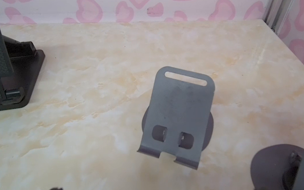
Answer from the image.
Input: Which one is more distant from the lens: point (27, 27) or point (31, 86)?
Output: point (27, 27)
Input: what depth is the empty grey stand near (177, 112) at
Give it in centimeters. Just the number.
Output: 18.8
Input: Tell me how far it is between the empty grey stand near (177, 112) and point (140, 120). Give it in centimeters. Just the number.
Output: 6.3
Input: Who's farther from the camera here, point (248, 40) or point (140, 120)?
Output: point (248, 40)
